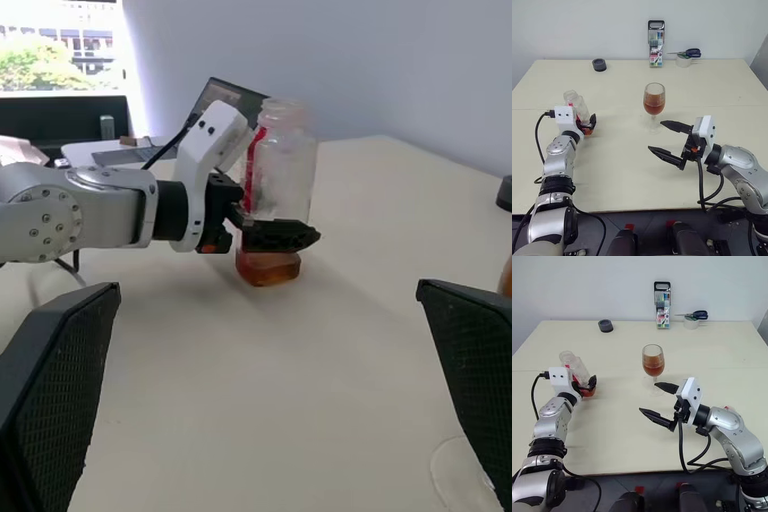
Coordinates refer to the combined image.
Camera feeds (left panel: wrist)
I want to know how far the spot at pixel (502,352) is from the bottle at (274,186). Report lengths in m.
0.299 m
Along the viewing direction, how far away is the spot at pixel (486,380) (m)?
0.080 m
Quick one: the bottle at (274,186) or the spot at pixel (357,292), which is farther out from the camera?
the spot at pixel (357,292)
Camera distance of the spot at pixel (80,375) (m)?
0.075 m
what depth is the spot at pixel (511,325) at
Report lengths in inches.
2.9 in
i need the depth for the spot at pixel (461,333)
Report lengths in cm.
8.8 cm
